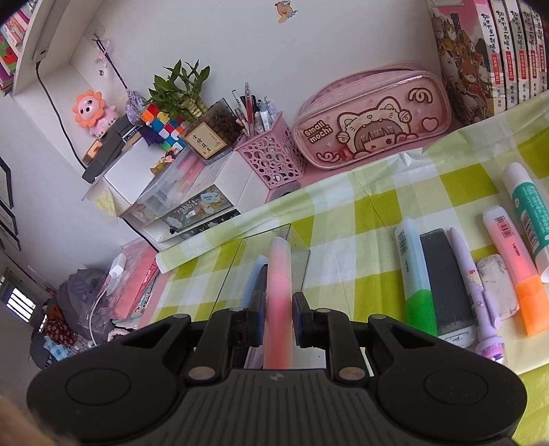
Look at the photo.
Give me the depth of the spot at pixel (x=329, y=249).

10.6 inches

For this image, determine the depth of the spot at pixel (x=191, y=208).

14.9 inches

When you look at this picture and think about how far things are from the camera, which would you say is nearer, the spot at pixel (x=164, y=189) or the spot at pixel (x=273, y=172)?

The spot at pixel (x=164, y=189)

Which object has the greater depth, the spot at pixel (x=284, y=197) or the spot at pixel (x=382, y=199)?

The spot at pixel (x=284, y=197)

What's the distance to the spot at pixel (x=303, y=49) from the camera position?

11.8 inches

